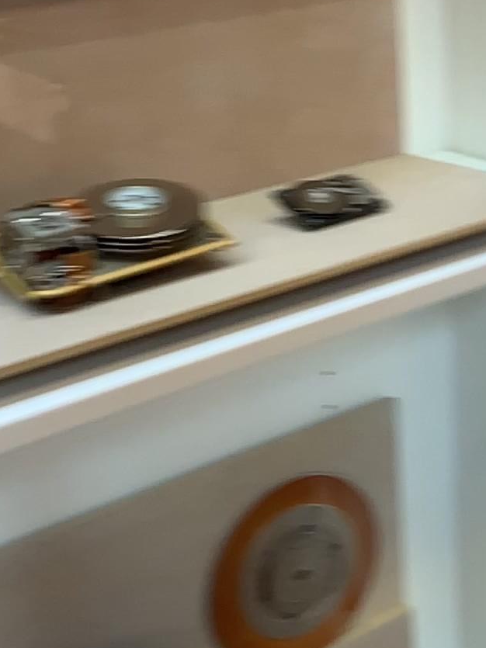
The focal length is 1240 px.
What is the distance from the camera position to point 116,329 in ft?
3.53

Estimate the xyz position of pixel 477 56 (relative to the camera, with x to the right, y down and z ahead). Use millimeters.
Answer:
(294, -336, 1523)

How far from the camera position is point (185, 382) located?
111cm

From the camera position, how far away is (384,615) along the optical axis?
180 cm

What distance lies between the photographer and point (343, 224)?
127 centimetres

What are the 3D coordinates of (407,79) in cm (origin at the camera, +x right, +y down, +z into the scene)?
(20, -30, 150)

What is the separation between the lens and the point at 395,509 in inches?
68.7

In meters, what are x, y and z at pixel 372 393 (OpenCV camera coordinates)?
(0.17, 0.09, 1.67)

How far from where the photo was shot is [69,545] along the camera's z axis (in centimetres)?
148

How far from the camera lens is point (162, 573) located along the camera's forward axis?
1.58 meters

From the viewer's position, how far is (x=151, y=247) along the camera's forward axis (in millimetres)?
1166

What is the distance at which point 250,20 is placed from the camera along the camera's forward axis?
4.52ft
